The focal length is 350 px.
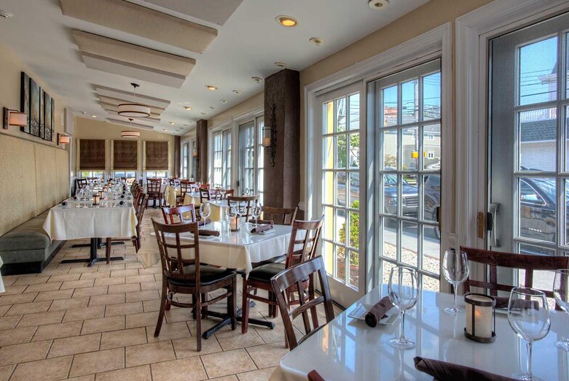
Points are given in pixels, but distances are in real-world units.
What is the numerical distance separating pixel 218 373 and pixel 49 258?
3968mm

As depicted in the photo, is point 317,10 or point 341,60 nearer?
point 317,10

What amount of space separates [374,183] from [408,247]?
26.9 inches

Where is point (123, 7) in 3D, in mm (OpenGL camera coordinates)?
(-1487, 1685, -3275)

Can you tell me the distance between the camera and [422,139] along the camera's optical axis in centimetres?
286

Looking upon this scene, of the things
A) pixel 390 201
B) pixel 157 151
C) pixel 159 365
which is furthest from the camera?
pixel 157 151

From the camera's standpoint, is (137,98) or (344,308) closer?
(344,308)

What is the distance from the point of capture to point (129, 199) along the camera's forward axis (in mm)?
5944

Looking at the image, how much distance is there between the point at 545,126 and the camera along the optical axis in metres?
2.05

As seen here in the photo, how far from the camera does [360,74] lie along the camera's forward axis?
11.2 ft

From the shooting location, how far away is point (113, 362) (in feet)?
8.23

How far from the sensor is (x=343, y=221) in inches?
152

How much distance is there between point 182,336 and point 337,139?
8.15 ft

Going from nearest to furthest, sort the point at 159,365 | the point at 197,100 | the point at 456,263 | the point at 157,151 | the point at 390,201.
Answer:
the point at 456,263, the point at 159,365, the point at 390,201, the point at 197,100, the point at 157,151

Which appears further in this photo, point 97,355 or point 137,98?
point 137,98

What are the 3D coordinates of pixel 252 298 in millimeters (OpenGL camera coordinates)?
(-263, -883, -2918)

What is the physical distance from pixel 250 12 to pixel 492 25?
1.84 m

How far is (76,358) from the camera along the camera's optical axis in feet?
8.39

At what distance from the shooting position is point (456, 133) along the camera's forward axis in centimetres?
245

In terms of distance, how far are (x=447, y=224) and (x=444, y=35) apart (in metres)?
1.35

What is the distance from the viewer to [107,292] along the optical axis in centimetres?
394

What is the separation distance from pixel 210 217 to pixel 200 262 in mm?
3046

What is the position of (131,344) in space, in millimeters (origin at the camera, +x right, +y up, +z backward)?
(-1194, -1197, -2773)
